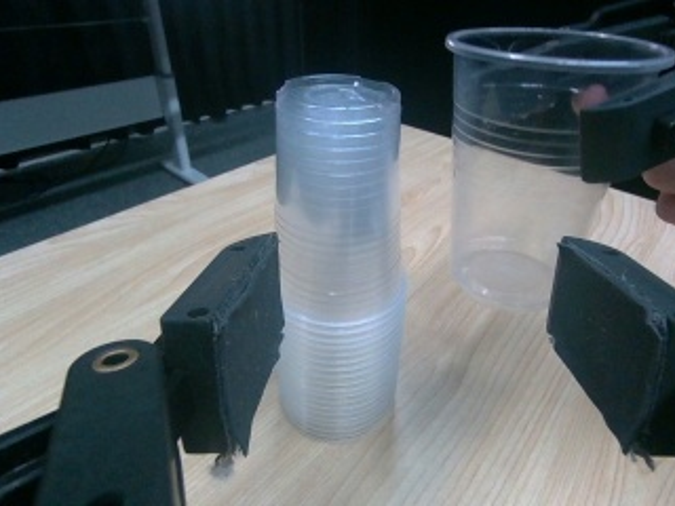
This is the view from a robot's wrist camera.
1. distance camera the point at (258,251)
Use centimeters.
Roughly 9.7 centimeters.
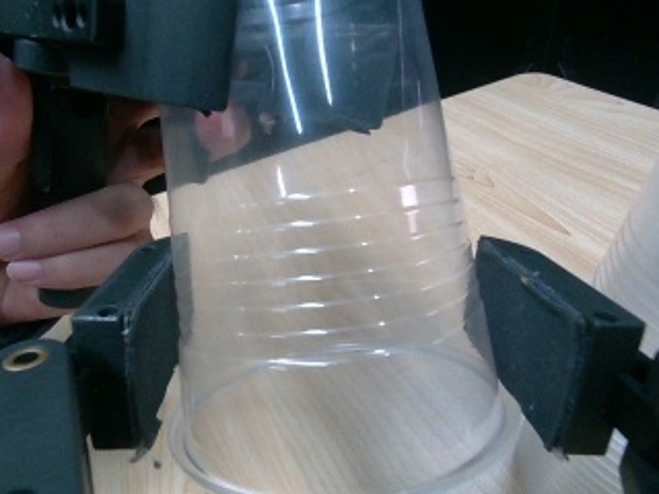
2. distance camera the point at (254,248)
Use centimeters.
Roughly 7.8 centimeters.
